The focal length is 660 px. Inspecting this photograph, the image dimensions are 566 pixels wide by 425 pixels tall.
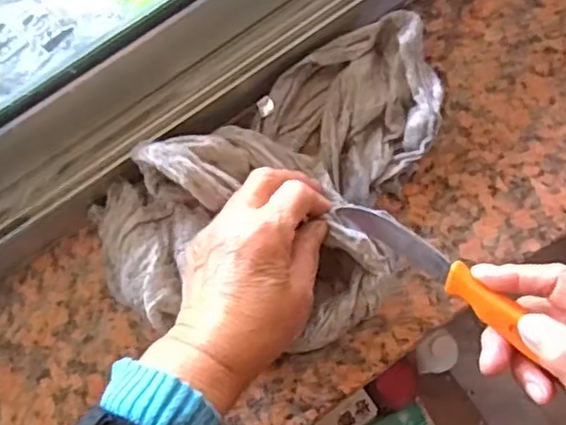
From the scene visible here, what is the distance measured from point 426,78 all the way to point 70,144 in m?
0.26

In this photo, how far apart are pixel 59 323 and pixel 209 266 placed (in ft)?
0.47

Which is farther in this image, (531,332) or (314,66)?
(314,66)

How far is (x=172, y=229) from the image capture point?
440 millimetres

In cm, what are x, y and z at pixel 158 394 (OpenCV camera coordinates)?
(-6.5, 9.5, 34.0)

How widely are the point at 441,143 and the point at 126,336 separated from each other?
0.869ft

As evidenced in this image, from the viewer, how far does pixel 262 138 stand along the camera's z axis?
17.99 inches

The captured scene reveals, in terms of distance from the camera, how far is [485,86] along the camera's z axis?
50.2cm

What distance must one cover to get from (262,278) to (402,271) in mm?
139

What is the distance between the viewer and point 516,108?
49.7 centimetres

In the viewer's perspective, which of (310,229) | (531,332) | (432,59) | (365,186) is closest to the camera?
(531,332)

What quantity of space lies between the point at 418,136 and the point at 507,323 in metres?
0.15

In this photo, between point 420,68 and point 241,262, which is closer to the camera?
point 241,262

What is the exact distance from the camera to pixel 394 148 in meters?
0.48

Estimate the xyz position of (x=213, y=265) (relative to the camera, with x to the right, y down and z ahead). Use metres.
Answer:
(-0.040, 0.030, 0.380)

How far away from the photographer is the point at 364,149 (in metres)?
0.47

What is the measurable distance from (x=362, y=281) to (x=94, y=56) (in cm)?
22.1

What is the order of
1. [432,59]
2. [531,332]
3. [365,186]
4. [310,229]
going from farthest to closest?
[432,59] → [365,186] → [310,229] → [531,332]

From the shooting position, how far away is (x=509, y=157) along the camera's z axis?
19.19 inches

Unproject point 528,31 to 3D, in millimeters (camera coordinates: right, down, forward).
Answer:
(186, -138, 513)

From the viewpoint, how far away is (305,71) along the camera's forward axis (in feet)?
1.56

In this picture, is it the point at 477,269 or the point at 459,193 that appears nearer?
the point at 477,269

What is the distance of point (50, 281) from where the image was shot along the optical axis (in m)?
0.47
